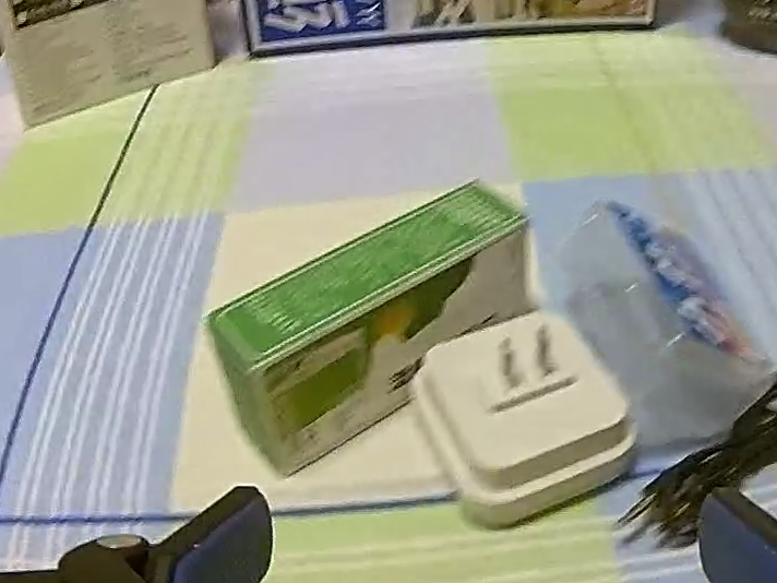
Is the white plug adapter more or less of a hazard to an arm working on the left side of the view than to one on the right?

less

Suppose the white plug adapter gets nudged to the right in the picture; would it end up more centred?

no

